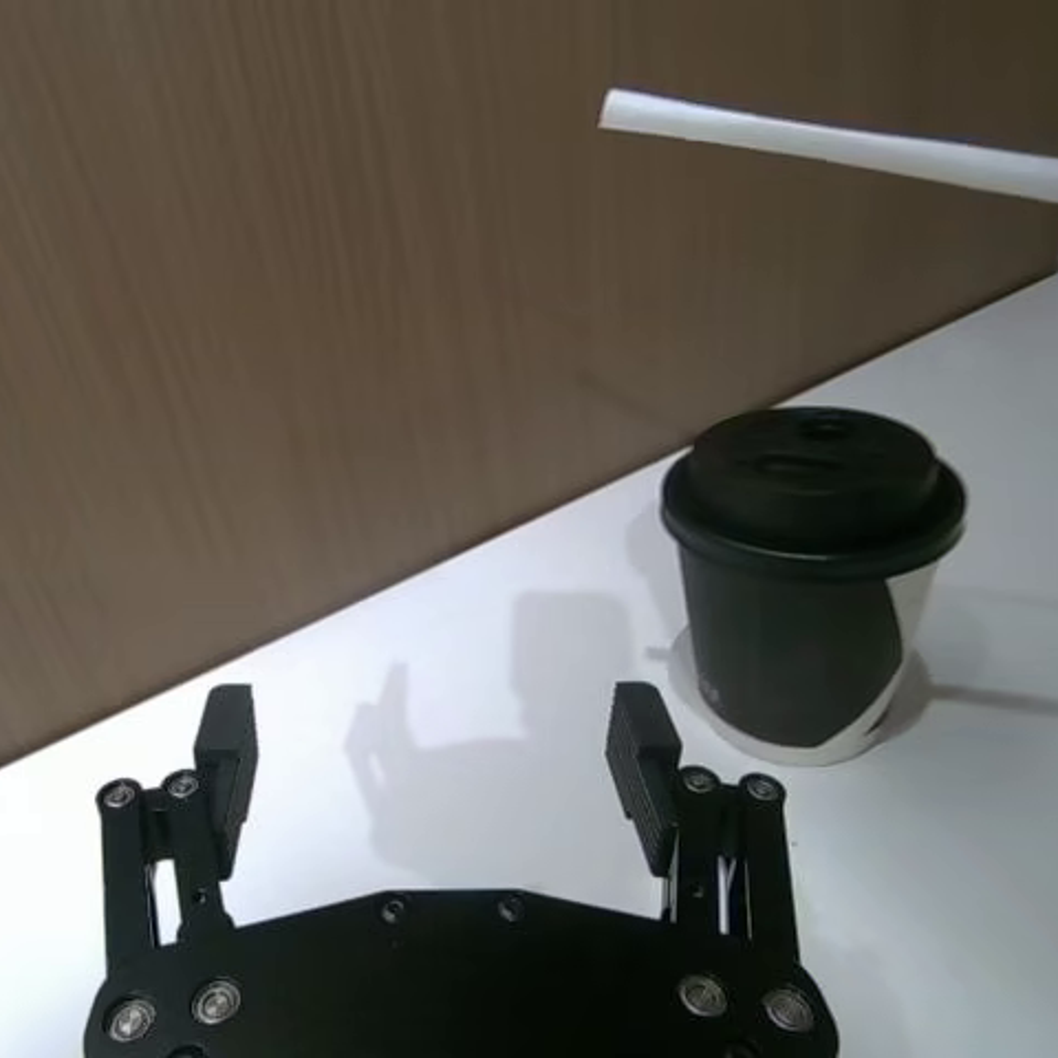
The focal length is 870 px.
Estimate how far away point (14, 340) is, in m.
0.302
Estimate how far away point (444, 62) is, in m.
0.345
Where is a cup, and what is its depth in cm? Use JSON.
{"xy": [812, 519], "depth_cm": 24.0}
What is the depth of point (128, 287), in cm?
31.5
